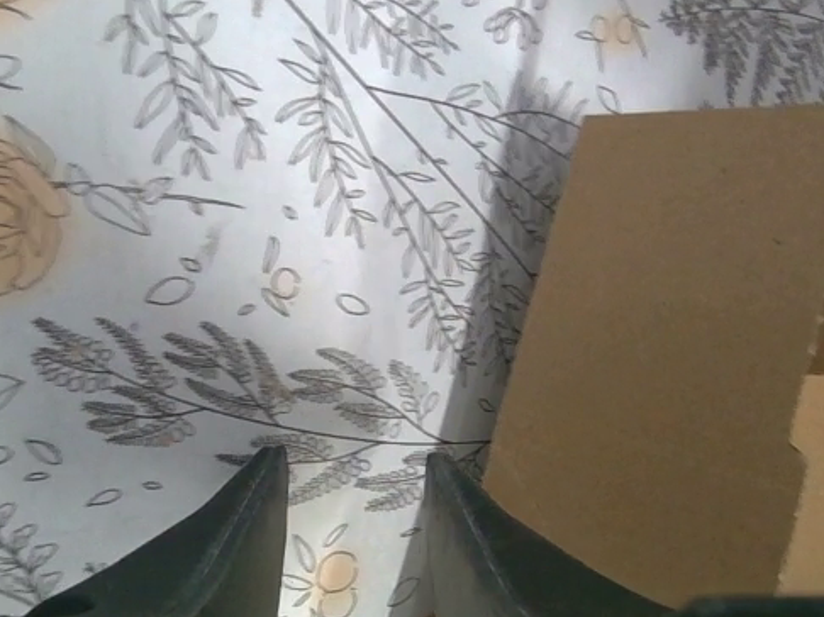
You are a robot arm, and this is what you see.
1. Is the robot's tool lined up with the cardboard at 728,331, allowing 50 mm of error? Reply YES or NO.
NO.
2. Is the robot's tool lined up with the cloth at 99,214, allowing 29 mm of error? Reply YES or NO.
NO.
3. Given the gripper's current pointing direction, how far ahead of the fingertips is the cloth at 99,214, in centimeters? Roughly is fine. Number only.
2
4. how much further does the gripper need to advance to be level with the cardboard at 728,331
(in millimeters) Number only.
8
